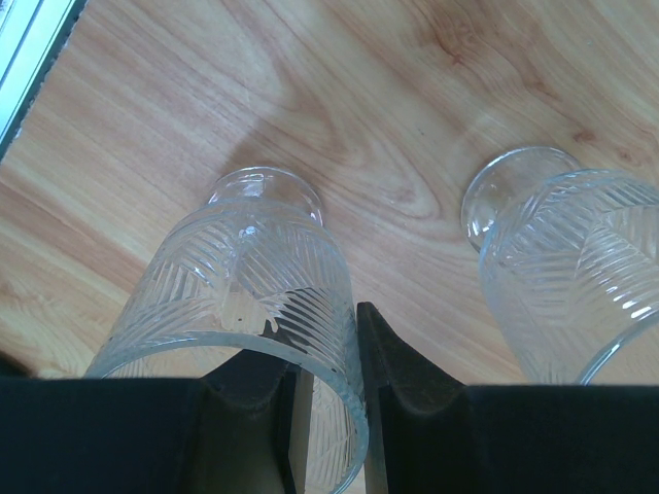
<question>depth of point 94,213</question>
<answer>About 7.8 in</answer>
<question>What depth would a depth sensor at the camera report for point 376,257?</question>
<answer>About 8.2 in</answer>
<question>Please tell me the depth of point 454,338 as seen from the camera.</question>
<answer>About 9.2 in</answer>
